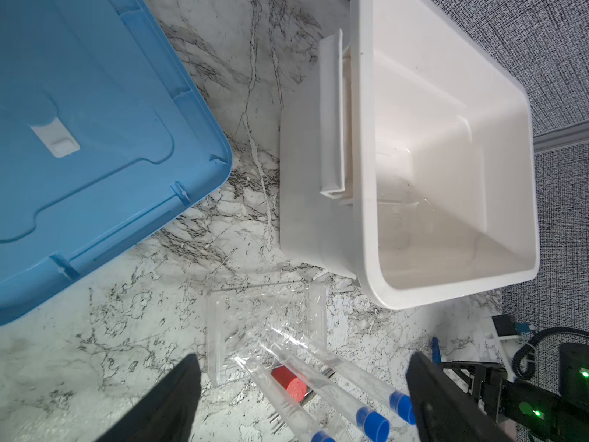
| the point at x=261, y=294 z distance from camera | 29 cm |
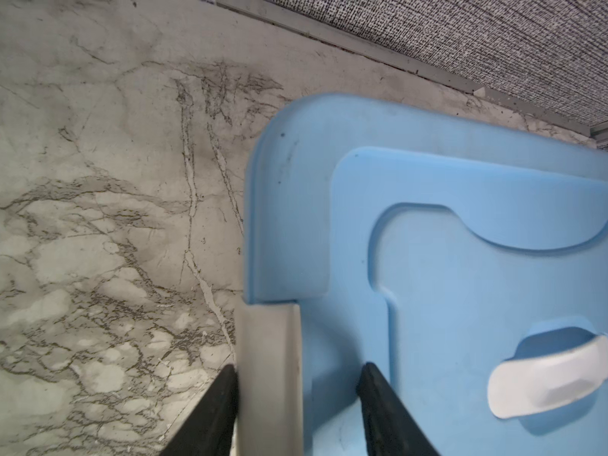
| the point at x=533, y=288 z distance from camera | 13 cm |
